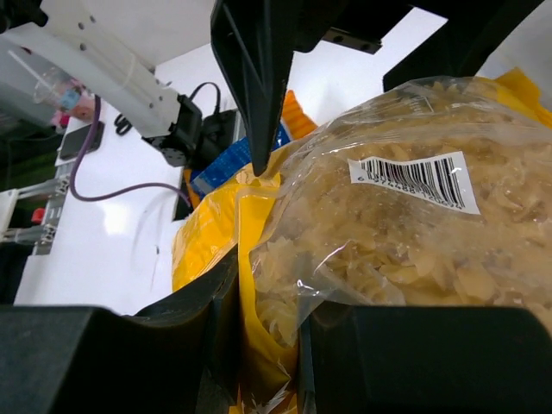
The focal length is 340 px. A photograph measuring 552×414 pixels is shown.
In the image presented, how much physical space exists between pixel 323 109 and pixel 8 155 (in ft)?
11.526

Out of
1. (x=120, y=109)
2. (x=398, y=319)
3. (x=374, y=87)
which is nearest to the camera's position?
(x=398, y=319)

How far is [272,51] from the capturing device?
0.439 ft

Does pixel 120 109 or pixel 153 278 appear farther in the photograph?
pixel 153 278

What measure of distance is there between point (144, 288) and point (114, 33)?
535 millimetres

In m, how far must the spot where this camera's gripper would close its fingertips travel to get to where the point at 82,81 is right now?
0.344

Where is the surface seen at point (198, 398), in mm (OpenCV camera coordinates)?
(-18, 42, 72)

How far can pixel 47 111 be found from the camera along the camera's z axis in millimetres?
2641

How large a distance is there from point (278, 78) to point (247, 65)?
0.028m

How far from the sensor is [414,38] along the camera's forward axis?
0.500 metres

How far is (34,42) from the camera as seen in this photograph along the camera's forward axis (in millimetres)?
305

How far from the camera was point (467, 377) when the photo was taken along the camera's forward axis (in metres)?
0.030

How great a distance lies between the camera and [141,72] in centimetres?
40.3

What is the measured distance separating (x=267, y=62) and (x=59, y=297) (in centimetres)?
76.6

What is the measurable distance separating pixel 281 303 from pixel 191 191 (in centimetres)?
46.6

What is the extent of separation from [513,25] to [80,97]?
912 millimetres

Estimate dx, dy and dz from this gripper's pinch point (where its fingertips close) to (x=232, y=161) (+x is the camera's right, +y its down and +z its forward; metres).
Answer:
(-0.063, -0.077, 0.308)

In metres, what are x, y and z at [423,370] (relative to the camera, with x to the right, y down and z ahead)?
(0.013, 0.015, 0.030)

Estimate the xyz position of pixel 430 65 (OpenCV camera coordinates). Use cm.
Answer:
(8.1, -7.7, 18.5)

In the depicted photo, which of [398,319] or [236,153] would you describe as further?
[236,153]

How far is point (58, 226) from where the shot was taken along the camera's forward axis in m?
0.790

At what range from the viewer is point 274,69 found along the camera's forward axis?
0.138m

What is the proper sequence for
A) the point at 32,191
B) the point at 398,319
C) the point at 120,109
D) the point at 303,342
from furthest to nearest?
the point at 32,191
the point at 120,109
the point at 303,342
the point at 398,319

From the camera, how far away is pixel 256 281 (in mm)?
98

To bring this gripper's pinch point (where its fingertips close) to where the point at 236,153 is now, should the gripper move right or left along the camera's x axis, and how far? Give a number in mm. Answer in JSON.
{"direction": "left", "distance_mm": 57}

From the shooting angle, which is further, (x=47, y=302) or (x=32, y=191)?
(x=32, y=191)

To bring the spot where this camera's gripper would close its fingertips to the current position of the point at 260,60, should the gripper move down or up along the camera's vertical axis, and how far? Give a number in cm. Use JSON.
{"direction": "up", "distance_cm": 8.3}
